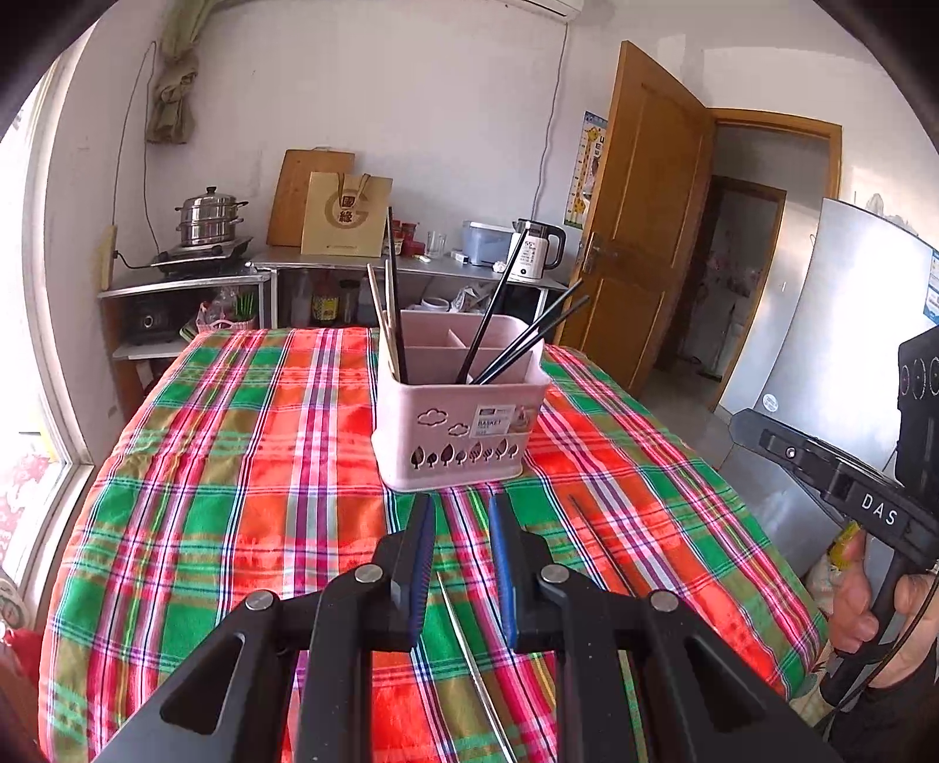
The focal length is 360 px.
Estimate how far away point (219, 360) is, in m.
0.44
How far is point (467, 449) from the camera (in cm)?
32.9
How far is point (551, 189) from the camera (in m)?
1.52
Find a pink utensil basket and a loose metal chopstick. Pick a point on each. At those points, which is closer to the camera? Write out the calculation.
Pink utensil basket: at (461, 414), depth ≈ 30.2 cm
Loose metal chopstick: at (470, 664), depth ≈ 19.2 cm
Compare the depths: 19.2 < 30.2
Closer to the camera: loose metal chopstick
